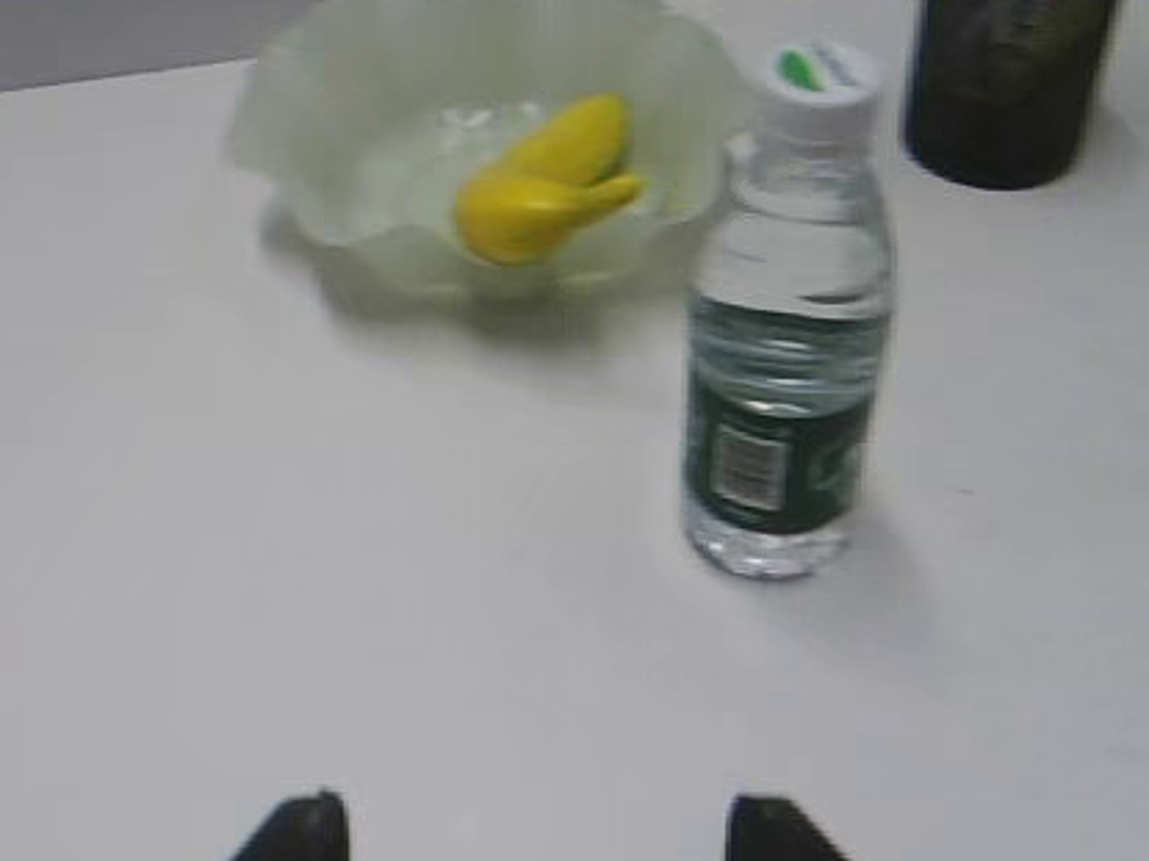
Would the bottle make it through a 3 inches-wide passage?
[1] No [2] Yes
[2]
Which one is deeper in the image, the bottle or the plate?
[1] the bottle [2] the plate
[2]
